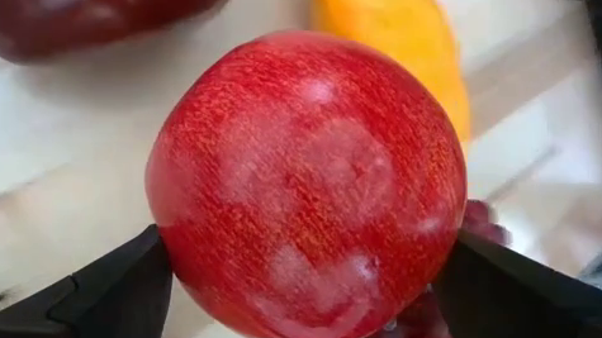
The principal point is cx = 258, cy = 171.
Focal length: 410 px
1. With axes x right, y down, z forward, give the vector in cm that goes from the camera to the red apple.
(1.0, 0.3, 8.1)
